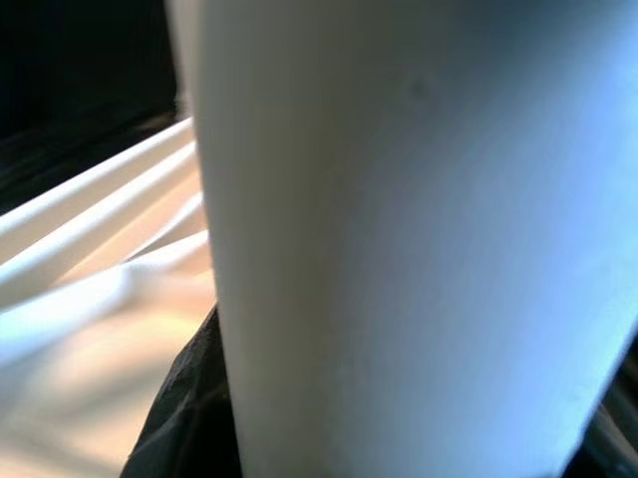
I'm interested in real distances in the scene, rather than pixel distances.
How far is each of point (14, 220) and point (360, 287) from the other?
34.3cm

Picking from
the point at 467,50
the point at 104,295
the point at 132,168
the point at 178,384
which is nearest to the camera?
the point at 467,50

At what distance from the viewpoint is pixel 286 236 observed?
4.8 cm

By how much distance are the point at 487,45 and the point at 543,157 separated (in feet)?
0.045

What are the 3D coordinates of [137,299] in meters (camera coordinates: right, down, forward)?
(-0.110, 0.040, 0.245)

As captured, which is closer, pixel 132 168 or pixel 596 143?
pixel 596 143

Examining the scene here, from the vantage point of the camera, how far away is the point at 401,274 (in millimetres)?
50

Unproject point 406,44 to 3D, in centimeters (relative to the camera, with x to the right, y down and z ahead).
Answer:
(0.8, -1.7, 3.7)

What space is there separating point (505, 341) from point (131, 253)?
28.4 centimetres

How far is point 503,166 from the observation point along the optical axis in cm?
4.3

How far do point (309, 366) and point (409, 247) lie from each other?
24mm

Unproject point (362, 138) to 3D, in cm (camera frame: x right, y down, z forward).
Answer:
(0.5, -1.0, 4.1)

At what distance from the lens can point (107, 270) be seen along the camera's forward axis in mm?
263

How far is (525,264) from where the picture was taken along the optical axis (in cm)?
4.9

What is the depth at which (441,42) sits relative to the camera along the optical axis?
37 millimetres

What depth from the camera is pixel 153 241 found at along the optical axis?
30.2 cm

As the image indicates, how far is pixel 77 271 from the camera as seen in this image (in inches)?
10.52

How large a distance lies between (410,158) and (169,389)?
52mm

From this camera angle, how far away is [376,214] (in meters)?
0.047

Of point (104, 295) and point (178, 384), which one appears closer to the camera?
point (178, 384)

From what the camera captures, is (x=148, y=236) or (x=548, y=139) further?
(x=148, y=236)

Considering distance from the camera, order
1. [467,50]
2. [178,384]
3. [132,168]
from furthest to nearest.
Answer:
[132,168] → [178,384] → [467,50]
